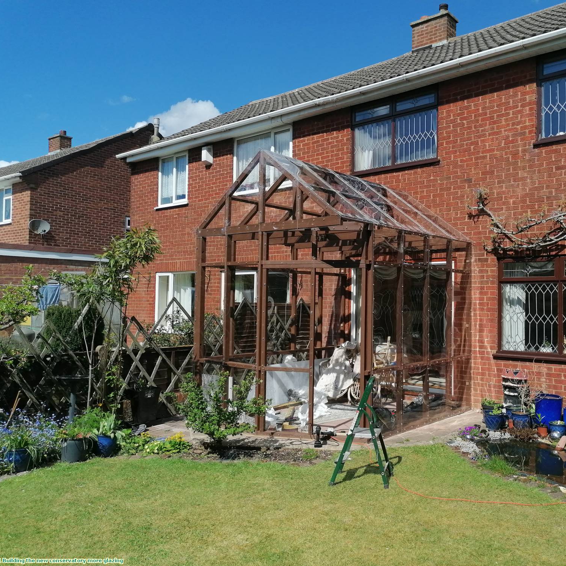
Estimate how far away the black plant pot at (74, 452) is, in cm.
686.7
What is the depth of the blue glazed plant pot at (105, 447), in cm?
717.6
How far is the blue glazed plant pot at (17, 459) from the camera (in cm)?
655.1
